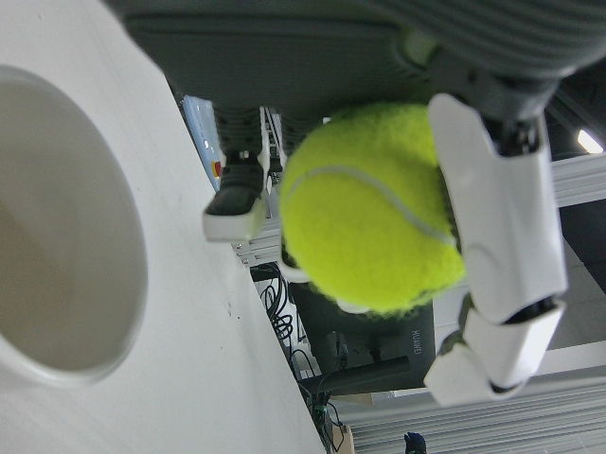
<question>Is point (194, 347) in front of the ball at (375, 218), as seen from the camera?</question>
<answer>No</answer>
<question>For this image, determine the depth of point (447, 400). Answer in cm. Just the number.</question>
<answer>12.1</answer>
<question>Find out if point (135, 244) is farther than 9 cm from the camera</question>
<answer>Yes</answer>
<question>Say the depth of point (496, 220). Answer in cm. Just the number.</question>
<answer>7.9</answer>
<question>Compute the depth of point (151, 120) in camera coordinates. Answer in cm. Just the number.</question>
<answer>43.8</answer>
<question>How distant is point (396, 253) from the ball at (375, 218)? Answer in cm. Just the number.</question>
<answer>0.9</answer>
